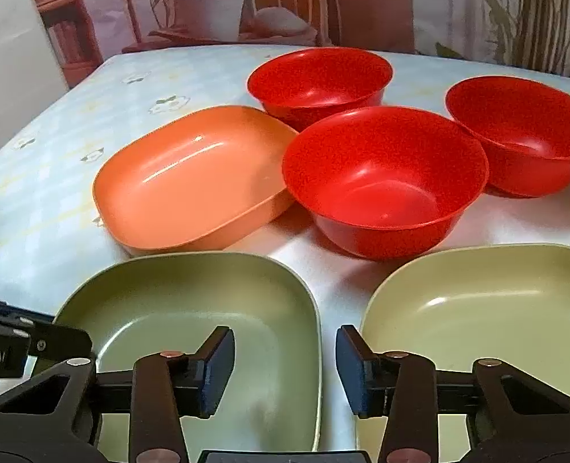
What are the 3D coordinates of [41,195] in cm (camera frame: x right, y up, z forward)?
(-23.6, 3.5, 36.6)

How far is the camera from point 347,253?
0.256 m

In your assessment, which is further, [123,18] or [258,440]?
[123,18]

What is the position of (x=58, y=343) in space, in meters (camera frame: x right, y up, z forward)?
(-0.113, -0.056, 0.188)

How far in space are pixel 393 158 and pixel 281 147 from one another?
85 mm

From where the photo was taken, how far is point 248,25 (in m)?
0.627

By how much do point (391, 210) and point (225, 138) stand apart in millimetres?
159

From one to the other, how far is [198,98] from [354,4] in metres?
0.278

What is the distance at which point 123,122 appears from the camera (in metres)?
0.441

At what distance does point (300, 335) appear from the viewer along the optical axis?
20.3cm

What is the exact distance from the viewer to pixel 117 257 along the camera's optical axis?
11.29 inches

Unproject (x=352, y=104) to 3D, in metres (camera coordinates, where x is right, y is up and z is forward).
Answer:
(0.047, 0.089, 0.288)

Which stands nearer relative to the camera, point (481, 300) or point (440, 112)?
point (481, 300)

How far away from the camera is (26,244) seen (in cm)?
31.7

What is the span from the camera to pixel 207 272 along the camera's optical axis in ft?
0.698

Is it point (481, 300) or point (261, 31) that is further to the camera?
point (261, 31)

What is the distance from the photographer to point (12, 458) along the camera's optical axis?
0.049 m

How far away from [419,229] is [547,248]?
72mm

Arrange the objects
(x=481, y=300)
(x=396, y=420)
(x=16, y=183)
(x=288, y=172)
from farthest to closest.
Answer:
(x=16, y=183) > (x=288, y=172) > (x=481, y=300) > (x=396, y=420)

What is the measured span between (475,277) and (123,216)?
9.49 inches

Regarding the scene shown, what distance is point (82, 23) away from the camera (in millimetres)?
775

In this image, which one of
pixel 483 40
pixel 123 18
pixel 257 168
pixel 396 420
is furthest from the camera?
pixel 123 18

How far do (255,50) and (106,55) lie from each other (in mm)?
475
